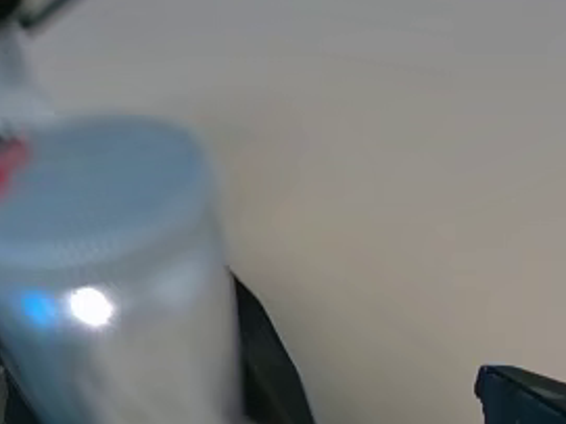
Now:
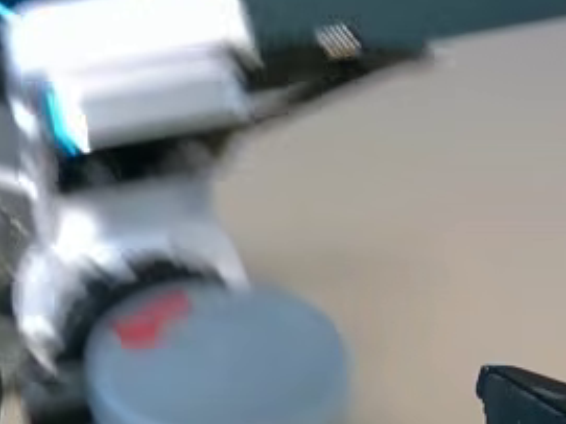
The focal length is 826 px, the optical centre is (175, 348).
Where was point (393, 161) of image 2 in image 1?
[278, 54]
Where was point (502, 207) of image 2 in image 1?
[388, 93]
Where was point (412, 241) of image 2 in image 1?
[298, 136]
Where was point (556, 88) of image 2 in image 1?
out of view
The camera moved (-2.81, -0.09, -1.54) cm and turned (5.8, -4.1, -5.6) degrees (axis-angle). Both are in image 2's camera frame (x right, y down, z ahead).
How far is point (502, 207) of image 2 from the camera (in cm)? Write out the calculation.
Match in image 1: (388, 93)
Lens distortion: small
With the camera's turn undone = (388, 93) rotated by (-5.8, 4.1, 5.6) degrees = (466, 202)
Shift in x = 466 - 502 = -36 px
Pixels from centre = 466 - 175 = 291 px
Depth = (focal length * move right - pixels from centre * move ahead) / shift = (826 * (-2.81) - 291 * (-1.54)) / (-36) = (-2321.06 - (-448.14)) / (-36) = -1872.92 / (-36) = 52.0 cm
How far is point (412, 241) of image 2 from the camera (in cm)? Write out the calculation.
Match in image 1: (298, 136)
Lens distortion: small
With the camera's turn undone = (298, 136) rotated by (-5.8, 4.1, 5.6) degrees = (372, 236)
Shift in x = 372 - 412 = -40 px
Pixels from centre = 372 - 175 = 197 px
Depth = (focal length * move right - pixels from centre * move ahead) / shift = (826 * (-2.81) - 197 * (-1.54)) / (-40) = (-2321.06 - (-303.38)) / (-40) = -2017.68 / (-40) = 50.4 cm
